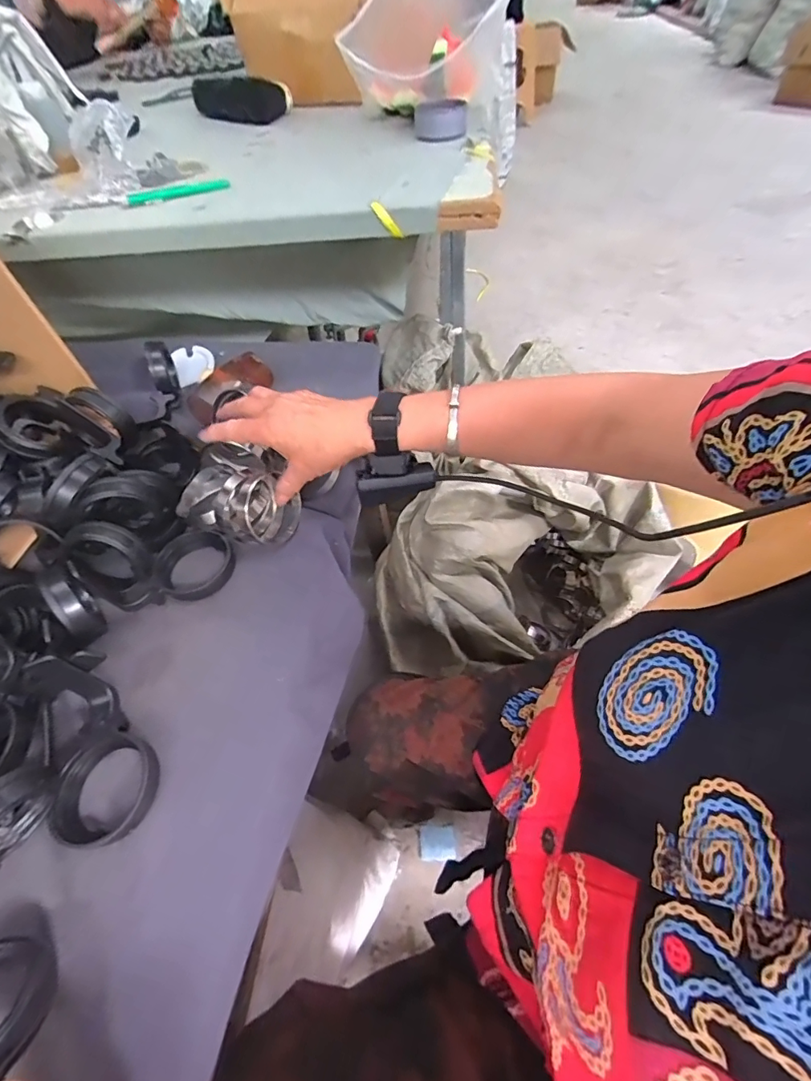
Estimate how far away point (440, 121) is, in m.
0.59
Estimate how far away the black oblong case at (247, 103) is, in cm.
77.2
